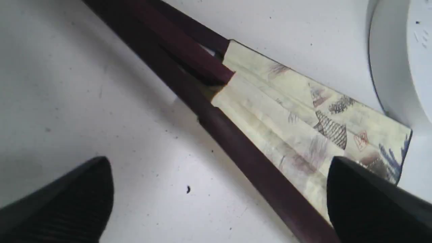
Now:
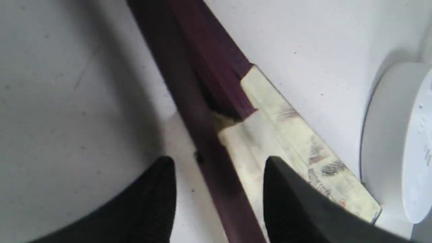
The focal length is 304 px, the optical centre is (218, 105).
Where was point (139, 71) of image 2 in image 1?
[140, 72]
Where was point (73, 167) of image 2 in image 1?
[116, 151]
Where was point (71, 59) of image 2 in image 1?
[91, 78]
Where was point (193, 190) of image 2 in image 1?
[212, 150]
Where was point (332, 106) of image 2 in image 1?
[326, 52]
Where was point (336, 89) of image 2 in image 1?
[326, 37]
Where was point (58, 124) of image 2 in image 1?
[96, 124]
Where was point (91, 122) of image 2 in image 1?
[118, 117]
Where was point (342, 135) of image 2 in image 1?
[347, 75]
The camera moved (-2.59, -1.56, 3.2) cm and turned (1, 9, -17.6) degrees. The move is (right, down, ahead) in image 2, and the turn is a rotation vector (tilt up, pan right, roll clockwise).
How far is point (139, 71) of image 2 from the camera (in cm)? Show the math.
In image 1: (140, 72)
Lens distortion: small
Corrected for the turn = (140, 72) rotated by (-1, -9, 17.6) degrees = (101, 45)
Shift in x = 101 - 139 = -38 px
Pixels from centre = 101 - 218 = -117 px
Depth = (focal length · move right - pixels from centre · move ahead) / shift = (304 · (-2.59) - (-117) · 3.2) / (-38) = (-787.36 - (-374.4)) / (-38) = -412.96 / (-38) = 10.9 cm
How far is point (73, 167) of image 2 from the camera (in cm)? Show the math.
In image 1: (116, 151)
Lens distortion: small
Corrected for the turn = (116, 151) rotated by (-1, -9, 17.6) degrees = (49, 117)
Shift in y = 117 - 167 = -50 px
Pixels from centre = 117 - 105 = 12 px
Depth = (focal length · move down - pixels from centre · move ahead) / shift = (304 · (-1.56) - 12 · 3.2) / (-50) = (-474.24 - 38.4) / (-50) = -512.64 / (-50) = 10.3 cm
